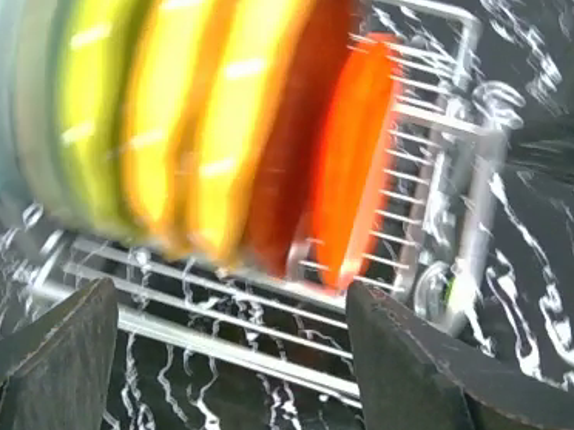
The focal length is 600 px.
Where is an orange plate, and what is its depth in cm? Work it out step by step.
Position in the image: (354, 157)
Endpoints: (339, 289), (368, 38)
Size in the image = sqrt((368 - 339)**2 + (289 - 38)**2) = 253 px
Actual size ~ 13.6 cm
Distance = focal length * actual size / size in the image = 600 * 13.6 / 253 = 32.3 cm
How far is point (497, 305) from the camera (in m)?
0.56
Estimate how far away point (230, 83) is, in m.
0.24
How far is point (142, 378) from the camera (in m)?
0.53
